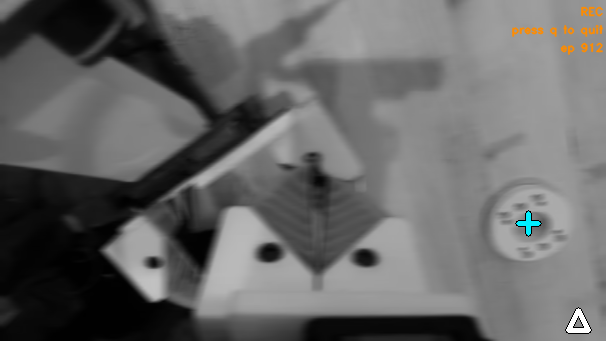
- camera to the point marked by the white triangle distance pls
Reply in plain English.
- Somewhere near 431 millimetres.
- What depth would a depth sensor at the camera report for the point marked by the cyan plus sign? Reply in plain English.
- Close to 400 millimetres.
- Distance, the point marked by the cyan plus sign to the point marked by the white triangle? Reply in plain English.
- Roughly 154 millimetres.
